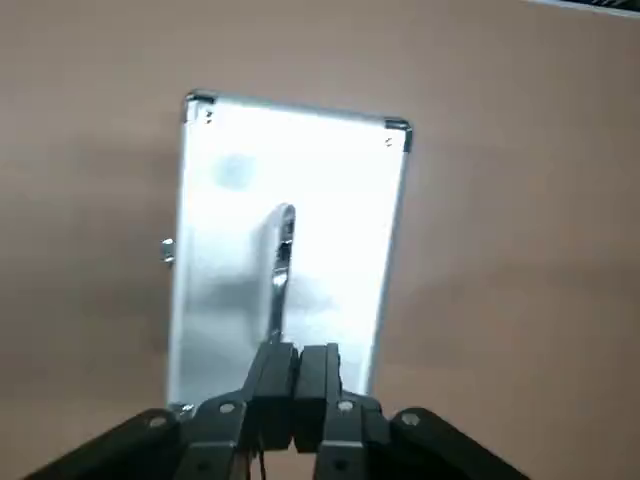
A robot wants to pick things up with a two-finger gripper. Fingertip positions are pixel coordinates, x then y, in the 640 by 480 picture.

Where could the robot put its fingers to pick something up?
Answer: [[250, 288], [307, 291]]

